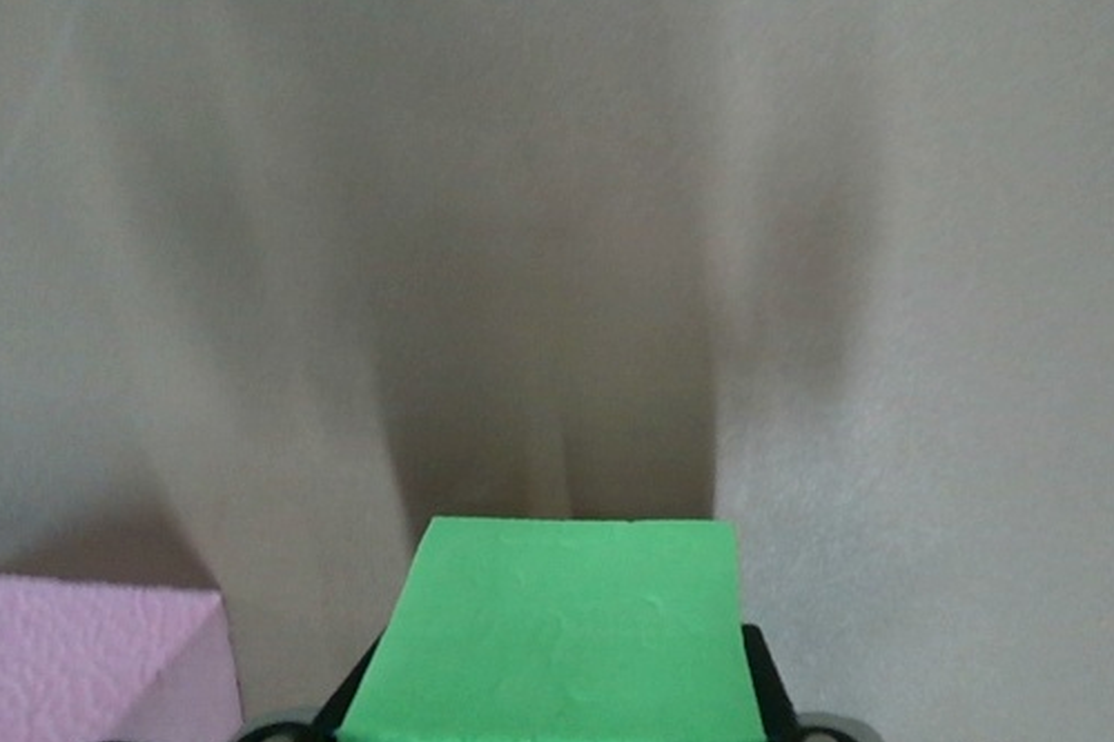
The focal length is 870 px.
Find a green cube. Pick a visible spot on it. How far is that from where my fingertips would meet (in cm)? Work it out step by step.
Where the fingertips would meet: pixel (572, 696), depth ≈ 16.4 cm
Green cube: pixel (553, 640), depth ≈ 13.7 cm
Ahead = object depth - fingertip depth = 13.7 - 16.4 = -2.7 cm
Right of the fingertips ≈ -0.1 cm
Down from the fingertips ≈ -1.9 cm
Distance = sqrt(ahead^2 + right^2 + down^2) = sqrt((-2.7)^2 + (-0.1)^2 + (-1.9)^2) = 3.3 cm
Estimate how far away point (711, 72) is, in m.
0.156
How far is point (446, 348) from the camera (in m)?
0.177
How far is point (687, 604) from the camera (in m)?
0.145
